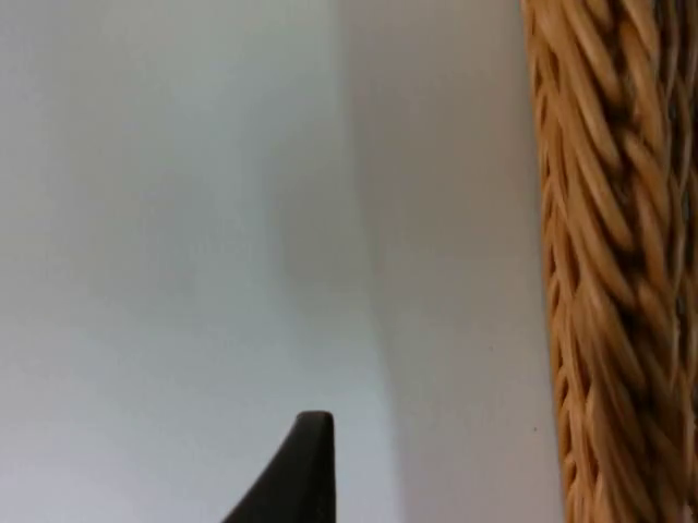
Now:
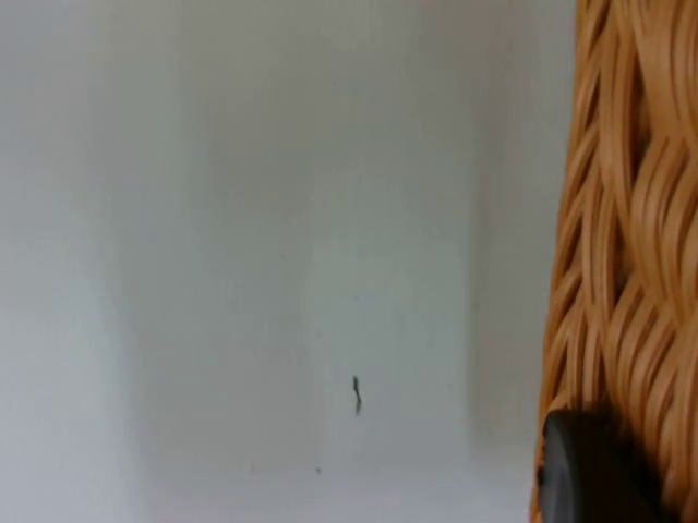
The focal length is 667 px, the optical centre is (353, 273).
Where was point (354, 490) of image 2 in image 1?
out of view
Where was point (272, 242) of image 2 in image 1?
[488, 339]
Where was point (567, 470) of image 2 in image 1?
on the gripper
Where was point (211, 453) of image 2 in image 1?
out of view
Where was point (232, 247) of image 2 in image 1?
[449, 347]
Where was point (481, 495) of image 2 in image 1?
out of view
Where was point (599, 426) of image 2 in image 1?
on the gripper
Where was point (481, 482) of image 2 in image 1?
out of view
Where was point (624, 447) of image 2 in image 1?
on the gripper
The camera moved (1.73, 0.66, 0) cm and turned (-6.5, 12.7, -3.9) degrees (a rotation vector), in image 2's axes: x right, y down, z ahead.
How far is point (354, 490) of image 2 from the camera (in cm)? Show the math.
In image 1: out of view, so can't triangulate
Depth ≈ 21.7 cm
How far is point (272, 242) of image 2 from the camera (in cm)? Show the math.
In image 1: (488, 339)
Lens distortion: small
Without the rotation = (488, 339) rotated by (6.5, -12.7, 3.9) degrees = (336, 266)
Disparity in x = 336 - 272 = 64 px
Pixels from centre = 336 - 353 = -17 px
Depth = (focal length · move right - pixels from centre · move ahead) / disparity = (667 · 1.73 - (-17) · 0) / 64 = (1153.91 - 0) / 64 = 1153.91 / 64 = 18.0 cm
